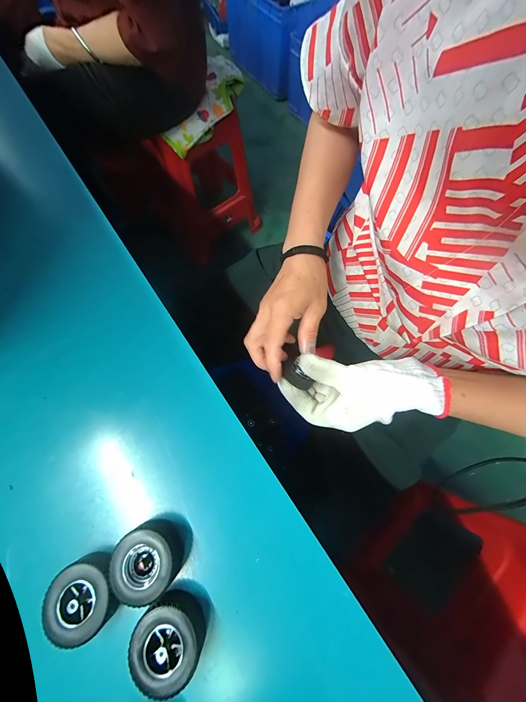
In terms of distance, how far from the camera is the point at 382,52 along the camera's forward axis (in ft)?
0.565

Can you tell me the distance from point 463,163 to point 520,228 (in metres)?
0.055

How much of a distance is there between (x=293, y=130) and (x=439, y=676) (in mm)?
2319

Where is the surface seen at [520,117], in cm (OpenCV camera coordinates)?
(13.6, -12.3, 13.5)

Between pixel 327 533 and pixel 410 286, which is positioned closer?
pixel 410 286

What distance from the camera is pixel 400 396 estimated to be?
24.0cm

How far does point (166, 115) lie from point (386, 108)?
79.6 centimetres

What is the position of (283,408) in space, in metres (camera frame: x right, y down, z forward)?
(0.068, 0.190, 0.840)

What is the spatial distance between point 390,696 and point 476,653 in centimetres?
13.4

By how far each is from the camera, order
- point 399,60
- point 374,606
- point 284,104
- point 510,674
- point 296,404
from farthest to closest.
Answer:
1. point 284,104
2. point 374,606
3. point 510,674
4. point 296,404
5. point 399,60

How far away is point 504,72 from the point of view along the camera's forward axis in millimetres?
134

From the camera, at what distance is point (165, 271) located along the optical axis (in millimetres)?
1010

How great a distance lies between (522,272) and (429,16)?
16.4cm

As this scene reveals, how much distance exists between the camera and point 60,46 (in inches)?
22.81

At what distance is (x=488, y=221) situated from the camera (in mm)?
169

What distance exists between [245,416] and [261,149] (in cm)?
166.6

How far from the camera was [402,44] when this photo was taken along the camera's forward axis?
166 mm

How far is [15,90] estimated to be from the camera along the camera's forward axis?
374 millimetres

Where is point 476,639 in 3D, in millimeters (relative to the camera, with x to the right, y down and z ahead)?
(307, 415, 368)

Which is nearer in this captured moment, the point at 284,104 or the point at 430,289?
the point at 430,289

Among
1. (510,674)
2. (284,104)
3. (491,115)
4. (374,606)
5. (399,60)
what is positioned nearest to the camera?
(491,115)

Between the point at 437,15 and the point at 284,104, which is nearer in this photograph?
the point at 437,15

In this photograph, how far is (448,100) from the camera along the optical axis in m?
0.158
